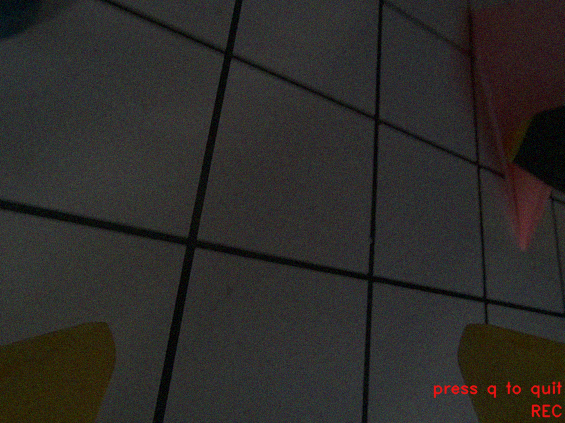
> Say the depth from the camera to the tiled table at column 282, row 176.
18.0 centimeters.
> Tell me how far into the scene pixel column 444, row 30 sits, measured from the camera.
28.0 centimeters.
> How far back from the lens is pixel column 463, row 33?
29.2 centimeters.
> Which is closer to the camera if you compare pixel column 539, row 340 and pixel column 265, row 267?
Pixel column 539, row 340.
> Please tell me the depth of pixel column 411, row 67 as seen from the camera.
24.9 centimeters.
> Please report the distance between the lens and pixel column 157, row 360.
13.5 centimeters.
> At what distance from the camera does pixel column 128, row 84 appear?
15.3 centimeters.
